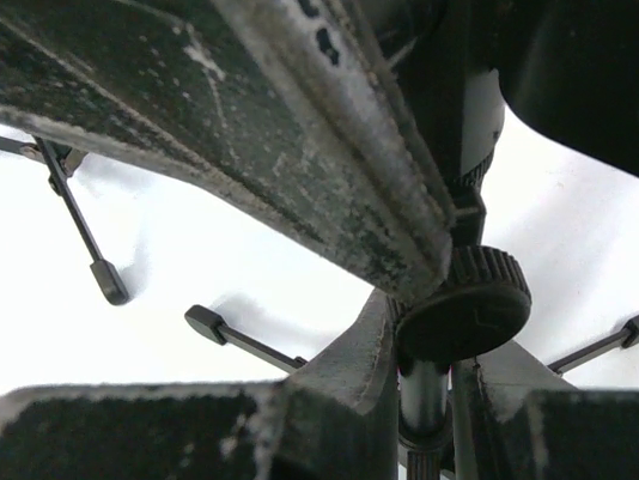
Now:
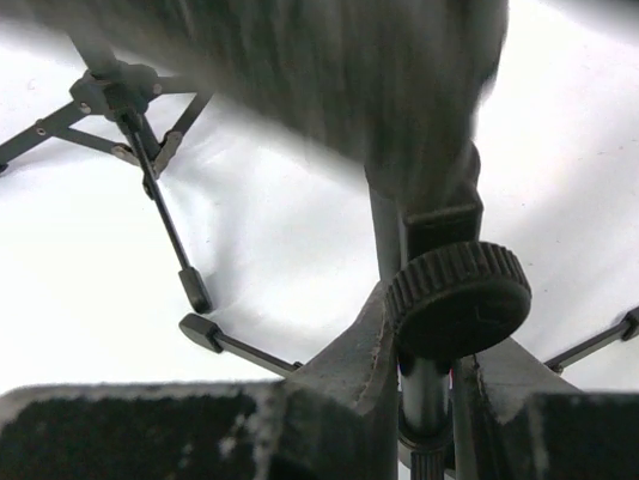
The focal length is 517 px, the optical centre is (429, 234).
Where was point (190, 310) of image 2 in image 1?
[104, 300]
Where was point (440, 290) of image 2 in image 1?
on the gripper
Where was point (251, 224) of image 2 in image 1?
[168, 216]
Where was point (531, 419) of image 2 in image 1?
on the gripper
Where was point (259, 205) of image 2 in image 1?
[175, 198]
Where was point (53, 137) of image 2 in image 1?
out of view
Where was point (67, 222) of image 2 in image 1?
out of view
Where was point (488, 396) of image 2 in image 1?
on the gripper
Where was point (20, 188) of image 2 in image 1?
out of view
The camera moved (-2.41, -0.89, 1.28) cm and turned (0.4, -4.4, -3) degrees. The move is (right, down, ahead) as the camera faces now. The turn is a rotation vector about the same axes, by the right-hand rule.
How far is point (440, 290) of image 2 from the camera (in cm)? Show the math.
In image 1: it moves with the camera, so can't triangulate
Depth ≈ 7.4 cm
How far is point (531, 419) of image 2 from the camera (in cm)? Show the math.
In image 1: it moves with the camera, so can't triangulate
Depth ≈ 4.0 cm
